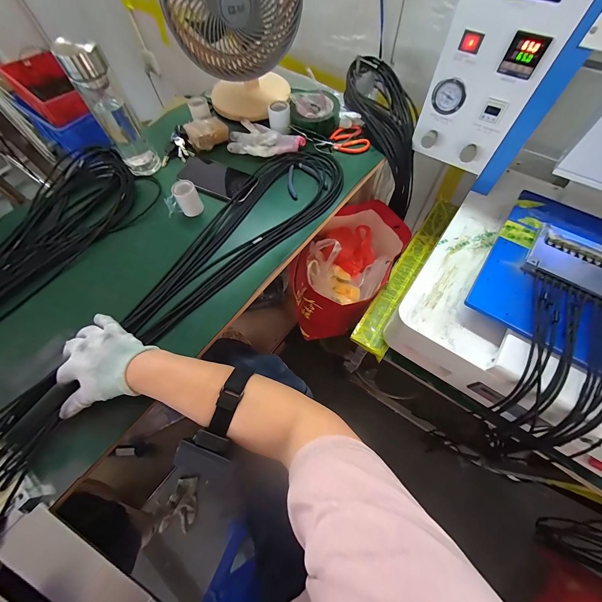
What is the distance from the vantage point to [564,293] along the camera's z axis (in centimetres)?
42.3

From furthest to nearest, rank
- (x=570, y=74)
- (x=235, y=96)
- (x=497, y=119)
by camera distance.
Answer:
(x=235, y=96) > (x=497, y=119) > (x=570, y=74)

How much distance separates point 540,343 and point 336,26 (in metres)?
0.904

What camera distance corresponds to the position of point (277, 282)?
863 mm

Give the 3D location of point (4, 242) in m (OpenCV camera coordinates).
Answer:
(-0.539, -0.107, 0.495)

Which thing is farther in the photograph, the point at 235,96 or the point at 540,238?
the point at 235,96

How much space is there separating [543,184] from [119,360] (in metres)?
0.863

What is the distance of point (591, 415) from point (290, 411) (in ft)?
1.332

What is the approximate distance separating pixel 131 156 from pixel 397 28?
0.699 meters

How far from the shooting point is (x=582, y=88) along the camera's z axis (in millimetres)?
495

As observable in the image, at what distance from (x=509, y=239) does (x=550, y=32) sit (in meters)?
0.282

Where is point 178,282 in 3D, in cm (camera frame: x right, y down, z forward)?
(-20.2, -3.1, 44.9)

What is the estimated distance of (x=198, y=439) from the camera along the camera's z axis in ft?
0.976

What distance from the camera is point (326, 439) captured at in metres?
0.261

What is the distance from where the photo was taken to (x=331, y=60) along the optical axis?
0.791m

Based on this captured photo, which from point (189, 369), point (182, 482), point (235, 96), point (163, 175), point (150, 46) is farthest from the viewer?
point (150, 46)

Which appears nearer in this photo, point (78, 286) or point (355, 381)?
point (78, 286)

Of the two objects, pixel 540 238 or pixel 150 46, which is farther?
pixel 150 46

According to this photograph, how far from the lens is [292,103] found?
22.59 inches

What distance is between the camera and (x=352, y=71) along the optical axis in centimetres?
60.8

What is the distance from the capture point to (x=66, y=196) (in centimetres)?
54.0

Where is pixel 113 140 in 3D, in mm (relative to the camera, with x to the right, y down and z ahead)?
(-370, -317, 538)

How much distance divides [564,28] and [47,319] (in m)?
0.923
